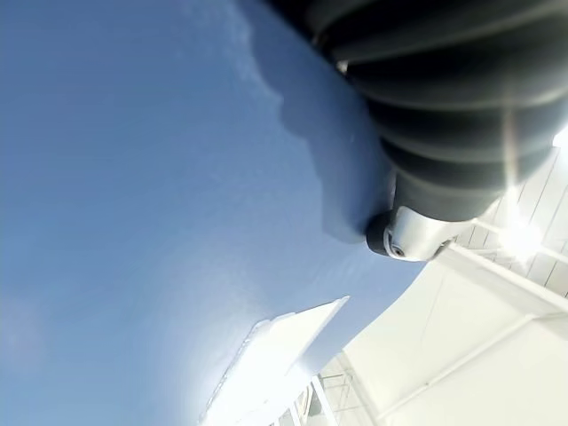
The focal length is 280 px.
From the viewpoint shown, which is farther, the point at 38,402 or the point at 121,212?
the point at 38,402

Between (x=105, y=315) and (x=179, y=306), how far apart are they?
2.3cm

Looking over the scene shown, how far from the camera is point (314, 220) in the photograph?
10.6cm

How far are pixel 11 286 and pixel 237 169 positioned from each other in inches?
2.25

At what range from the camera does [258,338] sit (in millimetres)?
146

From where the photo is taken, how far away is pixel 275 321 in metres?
0.143

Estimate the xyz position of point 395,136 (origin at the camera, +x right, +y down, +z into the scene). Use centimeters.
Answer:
(2.6, -2.3, 7.0)

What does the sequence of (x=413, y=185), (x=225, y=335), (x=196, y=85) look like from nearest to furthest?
(x=196, y=85), (x=413, y=185), (x=225, y=335)

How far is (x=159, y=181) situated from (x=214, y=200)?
0.015m

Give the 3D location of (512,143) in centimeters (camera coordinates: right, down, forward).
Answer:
(4.3, -1.7, 5.4)

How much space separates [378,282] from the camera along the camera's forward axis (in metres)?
0.167

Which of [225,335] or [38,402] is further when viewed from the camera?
[225,335]

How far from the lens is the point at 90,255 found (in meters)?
0.068

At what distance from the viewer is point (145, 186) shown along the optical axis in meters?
0.065

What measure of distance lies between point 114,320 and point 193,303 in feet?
0.083

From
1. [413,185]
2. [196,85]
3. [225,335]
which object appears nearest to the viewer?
[196,85]

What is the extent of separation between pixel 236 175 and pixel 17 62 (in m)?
0.045

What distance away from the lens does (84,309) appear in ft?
0.255

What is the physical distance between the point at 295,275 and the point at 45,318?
0.084m

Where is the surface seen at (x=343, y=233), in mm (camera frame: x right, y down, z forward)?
(23, 2, 120)

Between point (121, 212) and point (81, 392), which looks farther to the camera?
point (81, 392)

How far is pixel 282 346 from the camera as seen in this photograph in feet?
0.538

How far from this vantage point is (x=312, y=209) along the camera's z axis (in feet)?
0.332
